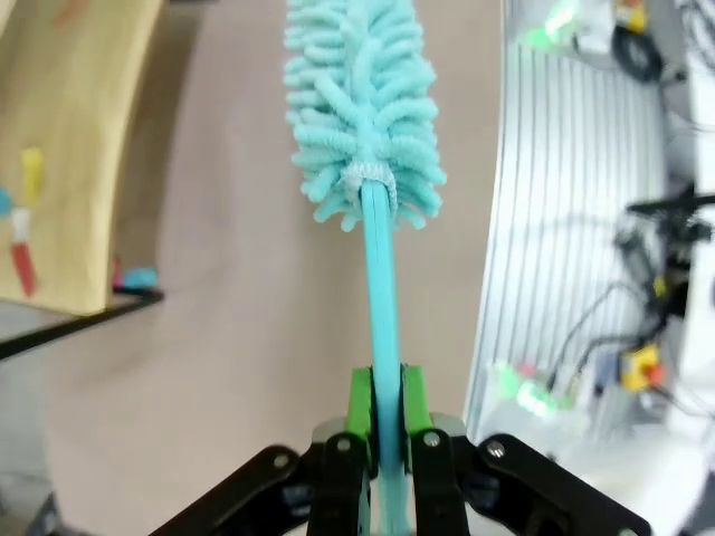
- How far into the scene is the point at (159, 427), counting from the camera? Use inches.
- 18.0 in.
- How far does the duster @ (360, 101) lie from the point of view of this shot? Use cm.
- 13.6 cm.
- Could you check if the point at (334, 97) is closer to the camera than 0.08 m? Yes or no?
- No.
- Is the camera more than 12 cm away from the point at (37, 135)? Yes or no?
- Yes.
